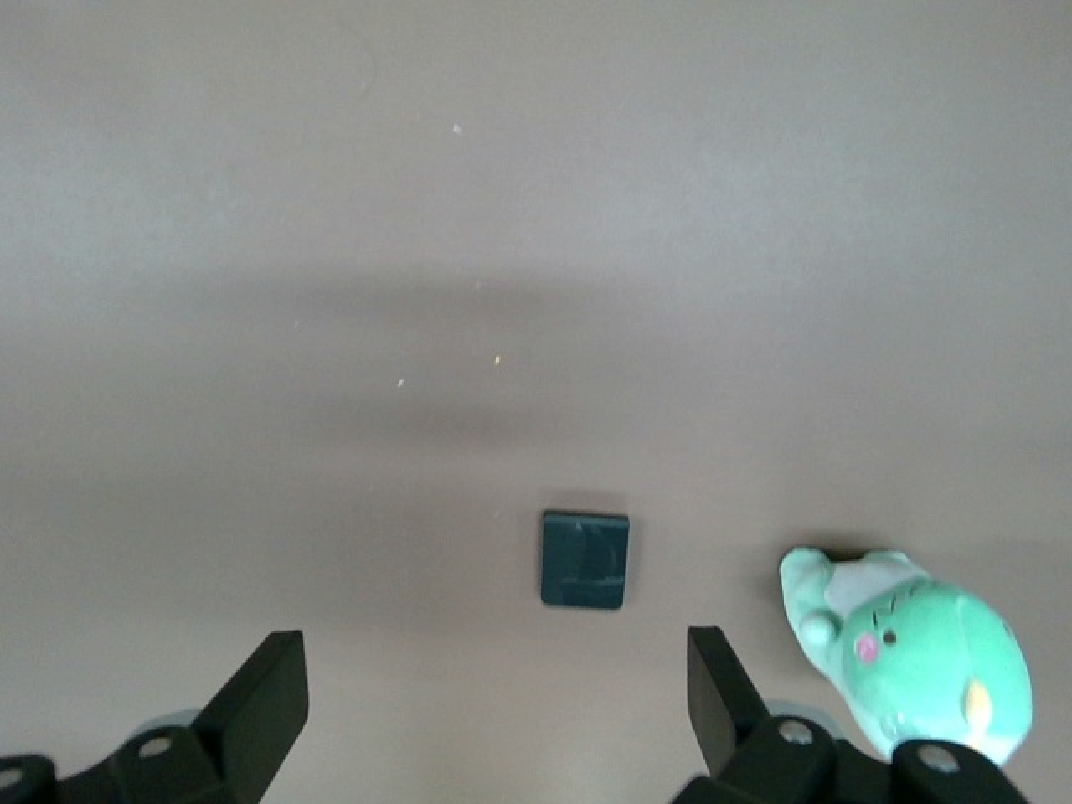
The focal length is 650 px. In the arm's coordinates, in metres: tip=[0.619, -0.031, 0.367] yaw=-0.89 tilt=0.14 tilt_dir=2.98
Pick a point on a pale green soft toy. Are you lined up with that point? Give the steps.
Pale green soft toy: at (925, 662)
Where the gripper would land: (570, 383)
Gap right in the picture ≈ 0.215 m
Gap up in the picture ≈ -0.137 m
Picture right, in the arm's axes = (cos(yaw), sin(yaw)) = (cos(-0.89), sin(-0.89)) = (0.629, -0.777)
Picture up, in the arm's axes = (-sin(yaw), cos(yaw)) = (0.777, 0.629)
Move = gap right × picture right + gap up × picture up = 0.215 × (0.629, -0.777) + (-0.137) × (0.777, 0.629) = (0.029, -0.253) m
Target = tip + move = (0.619, -0.031) + (0.029, -0.253) = (0.648, -0.284) m
Length of the move = √(0.029² + (-0.253)²) = 0.255 m
Lined up (within 0.02 m)? 0.255 ≥ 0.02, so no
